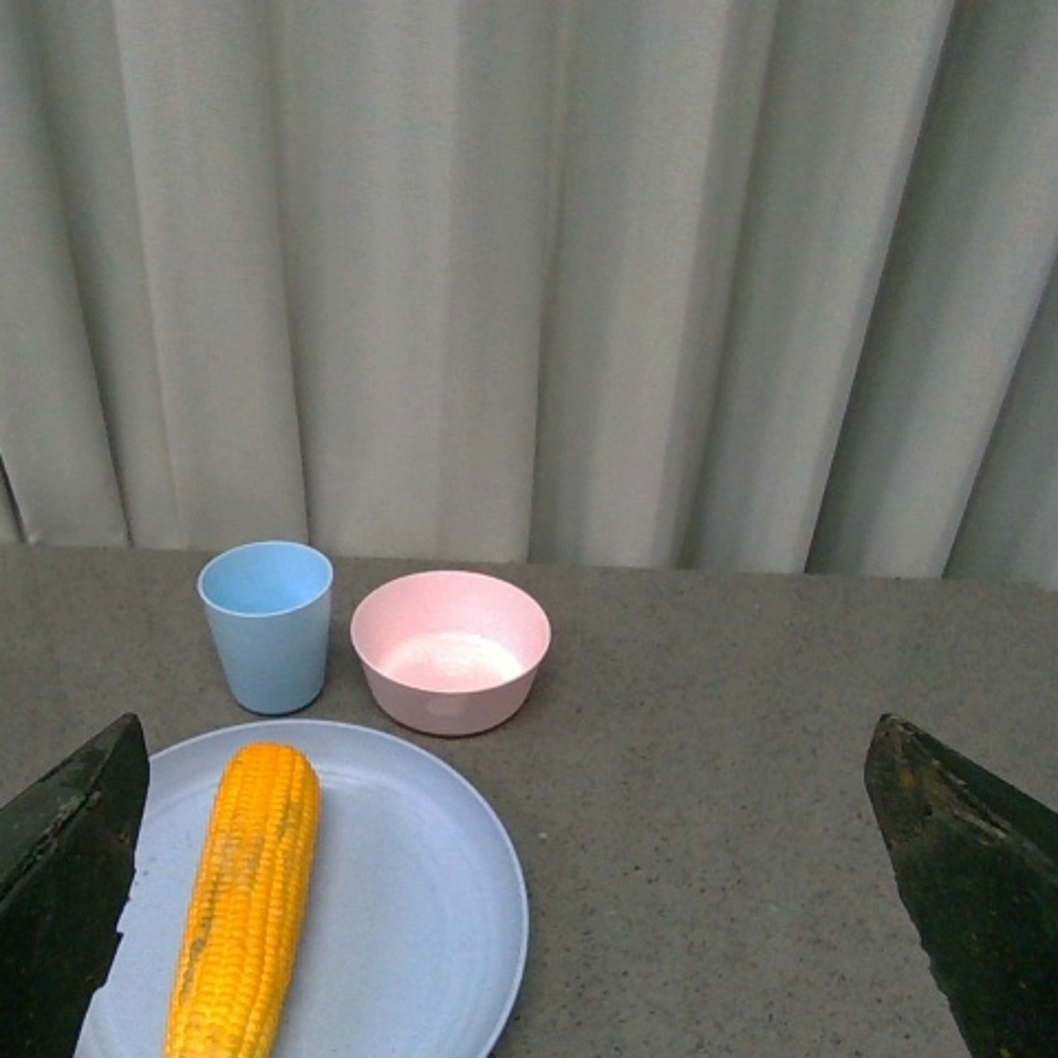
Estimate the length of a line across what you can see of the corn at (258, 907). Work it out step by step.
Actual size ~ 4.7 cm
Edges: (192, 894), (302, 916)
Size in the image = sqrt((302 - 192)**2 + (916 - 894)**2) = 112 px
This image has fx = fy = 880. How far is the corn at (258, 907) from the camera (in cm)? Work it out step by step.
Distance = focal length * actual size / size in the image = 880 * 4.7 / 112 = 36.9 cm
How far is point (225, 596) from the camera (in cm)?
53.4
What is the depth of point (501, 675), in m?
0.557
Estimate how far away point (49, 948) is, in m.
0.079
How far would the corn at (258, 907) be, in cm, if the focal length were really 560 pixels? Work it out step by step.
Distance = focal length * actual size / size in the image = 560 * 4.7 / 112 = 23.5 cm
